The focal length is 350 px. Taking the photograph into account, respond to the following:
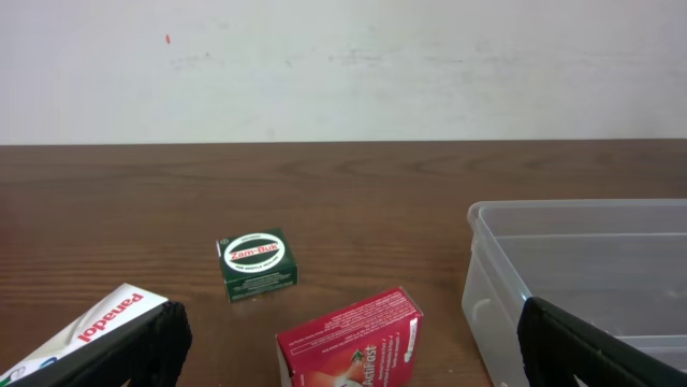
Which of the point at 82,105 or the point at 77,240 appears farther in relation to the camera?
the point at 82,105

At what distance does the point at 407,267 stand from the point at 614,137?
57.1cm

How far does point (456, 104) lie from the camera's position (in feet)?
1.973

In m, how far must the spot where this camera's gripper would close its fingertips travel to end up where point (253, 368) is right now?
0.198

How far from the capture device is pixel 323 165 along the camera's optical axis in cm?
54.1

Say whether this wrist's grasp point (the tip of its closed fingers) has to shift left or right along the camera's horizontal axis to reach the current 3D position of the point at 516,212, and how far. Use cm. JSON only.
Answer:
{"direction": "right", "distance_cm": 13.3}

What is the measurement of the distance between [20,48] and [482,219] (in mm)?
672

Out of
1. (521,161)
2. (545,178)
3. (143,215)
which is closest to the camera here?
(143,215)

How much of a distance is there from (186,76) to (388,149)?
344 millimetres

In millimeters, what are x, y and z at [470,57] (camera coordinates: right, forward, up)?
(201, 562, 221)

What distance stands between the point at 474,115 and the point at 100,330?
0.593 meters

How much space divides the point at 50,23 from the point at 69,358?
63.3 cm

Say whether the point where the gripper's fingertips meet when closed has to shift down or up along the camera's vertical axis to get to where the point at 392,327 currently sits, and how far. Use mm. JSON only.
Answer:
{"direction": "down", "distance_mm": 46}

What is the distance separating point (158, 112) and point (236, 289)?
15.95 inches

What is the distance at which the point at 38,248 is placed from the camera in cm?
35.8

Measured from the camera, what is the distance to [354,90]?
577 millimetres

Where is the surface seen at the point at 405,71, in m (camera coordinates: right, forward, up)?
(0.095, 0.566, 0.199)

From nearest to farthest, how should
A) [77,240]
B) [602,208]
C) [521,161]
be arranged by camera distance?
[602,208], [77,240], [521,161]

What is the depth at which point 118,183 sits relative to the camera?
0.476m

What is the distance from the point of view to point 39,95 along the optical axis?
21.31 inches

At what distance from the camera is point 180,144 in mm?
590

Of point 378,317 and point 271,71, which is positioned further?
point 271,71

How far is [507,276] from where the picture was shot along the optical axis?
213 millimetres

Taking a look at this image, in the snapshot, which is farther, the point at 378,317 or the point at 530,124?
the point at 530,124

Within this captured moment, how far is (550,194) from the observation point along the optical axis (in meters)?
0.486

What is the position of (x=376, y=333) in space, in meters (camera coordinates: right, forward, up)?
(0.017, 0.203, -0.081)

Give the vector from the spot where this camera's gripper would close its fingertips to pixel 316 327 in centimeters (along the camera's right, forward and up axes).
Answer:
(-1.7, 10.8, -4.4)
